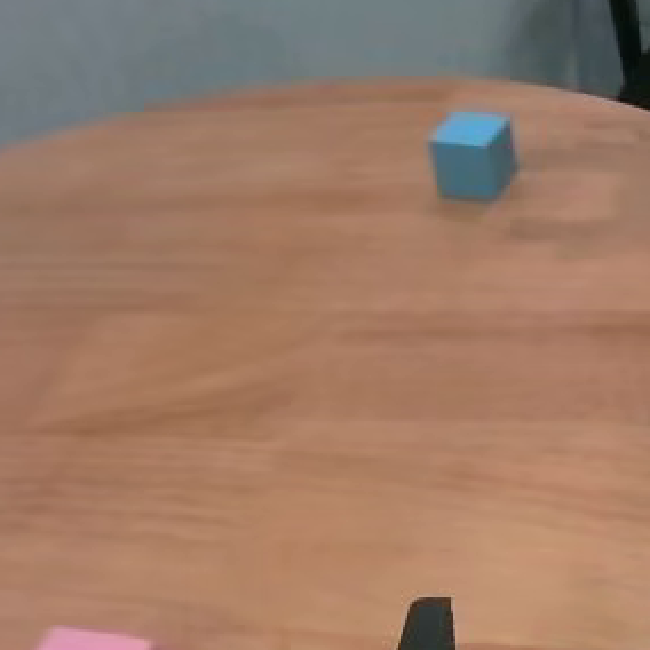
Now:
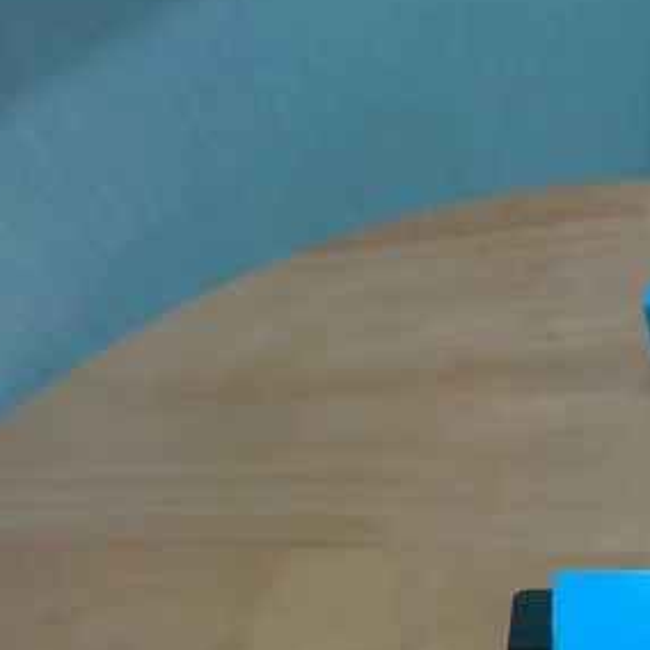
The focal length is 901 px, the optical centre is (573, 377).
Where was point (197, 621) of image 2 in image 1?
[18, 358]
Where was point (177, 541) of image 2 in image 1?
[1, 307]
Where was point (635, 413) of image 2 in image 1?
[415, 226]
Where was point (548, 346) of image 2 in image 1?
[350, 183]
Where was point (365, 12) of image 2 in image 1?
out of view
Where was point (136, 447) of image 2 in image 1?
out of view
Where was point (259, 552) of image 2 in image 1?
[79, 313]
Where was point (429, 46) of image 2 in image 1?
out of view
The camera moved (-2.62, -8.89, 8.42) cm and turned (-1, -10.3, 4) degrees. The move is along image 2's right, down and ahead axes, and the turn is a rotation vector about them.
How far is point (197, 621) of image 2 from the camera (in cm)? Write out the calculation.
Same point in image 1: (18, 358)
Lens distortion: small
With the camera's turn undone = (18, 358) rotated by (1, 10.3, -4) degrees = (220, 375)
Disparity in y = 375 − 621 = -246 px
Pixels from centre = 375 − 377 = -2 px
Depth = (focal length × move down − pixels from centre × move ahead) ÷ disparity = (901 × (-8.89) − (-2) × 8.42) ÷ (-246) = (-8009.89 − (-16.84)) ÷ (-246) = -7993.05 ÷ (-246) = 32.5 cm
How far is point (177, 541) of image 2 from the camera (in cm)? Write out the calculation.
Same point in image 1: (1, 307)
Lens distortion: too large to triangulate
Estimated depth ≈ 35.5 cm
